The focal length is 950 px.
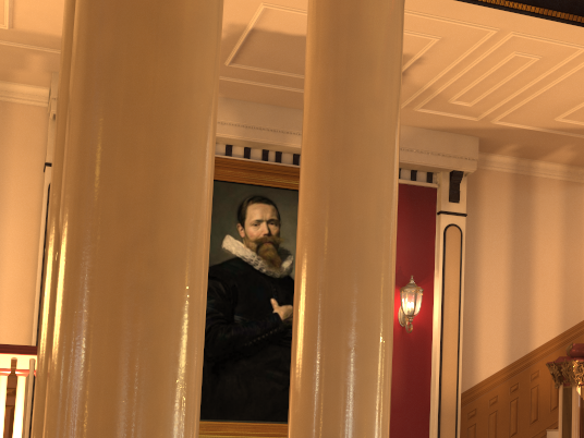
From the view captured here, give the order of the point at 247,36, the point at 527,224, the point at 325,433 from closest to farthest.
the point at 325,433 → the point at 247,36 → the point at 527,224

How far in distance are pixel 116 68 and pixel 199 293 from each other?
541 millimetres

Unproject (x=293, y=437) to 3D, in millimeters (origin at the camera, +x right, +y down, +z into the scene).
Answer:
(16, 731, 3125)

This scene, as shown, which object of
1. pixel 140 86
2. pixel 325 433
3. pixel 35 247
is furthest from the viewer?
pixel 35 247

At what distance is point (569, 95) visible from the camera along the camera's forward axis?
10818 mm

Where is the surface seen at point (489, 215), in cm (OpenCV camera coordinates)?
(272, -5, 1291)

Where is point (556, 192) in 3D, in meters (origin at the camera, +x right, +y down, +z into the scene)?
(3.74, -0.38, 13.30)

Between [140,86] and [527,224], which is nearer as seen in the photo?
[140,86]

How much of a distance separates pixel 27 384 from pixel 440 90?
5.66 m

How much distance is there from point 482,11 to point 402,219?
3824 mm

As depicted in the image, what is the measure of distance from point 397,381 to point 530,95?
150 inches

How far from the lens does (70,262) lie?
85.3 inches

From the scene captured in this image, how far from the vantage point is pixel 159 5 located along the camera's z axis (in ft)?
7.42

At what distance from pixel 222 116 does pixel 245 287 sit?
2.02 m

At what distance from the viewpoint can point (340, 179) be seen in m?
3.24

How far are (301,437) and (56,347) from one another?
118cm

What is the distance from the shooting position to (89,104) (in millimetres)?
2233

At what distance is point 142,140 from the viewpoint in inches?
86.1

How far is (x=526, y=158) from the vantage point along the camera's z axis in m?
13.1

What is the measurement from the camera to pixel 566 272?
13084 mm

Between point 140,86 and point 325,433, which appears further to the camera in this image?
point 325,433

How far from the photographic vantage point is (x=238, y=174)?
1168 cm

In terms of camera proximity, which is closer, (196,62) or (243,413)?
(196,62)
